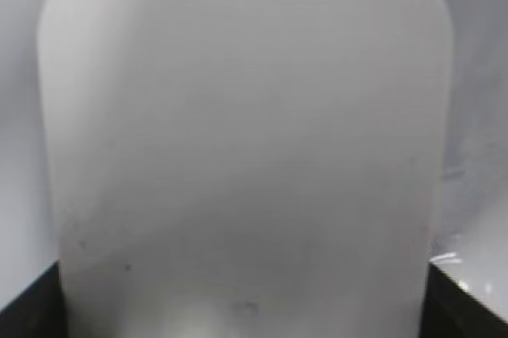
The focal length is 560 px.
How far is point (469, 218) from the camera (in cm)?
14.8
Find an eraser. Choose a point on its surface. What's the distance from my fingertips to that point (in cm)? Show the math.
Where the fingertips would meet: at (240, 282), depth ≈ 12.1 cm
Eraser: at (245, 173), depth ≈ 8.9 cm
Ahead = object depth − fingertip depth = 8.9 − 12.1 = -3.2 cm
Right of the fingertips ≈ 0.1 cm
Down from the fingertips ≈ -2.4 cm
Distance = √(ahead² + right² + down²) = √((-3.2)² + 0.1² + (-2.4)²) = 4.0 cm
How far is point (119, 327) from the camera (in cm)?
9.6
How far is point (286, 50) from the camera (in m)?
0.084
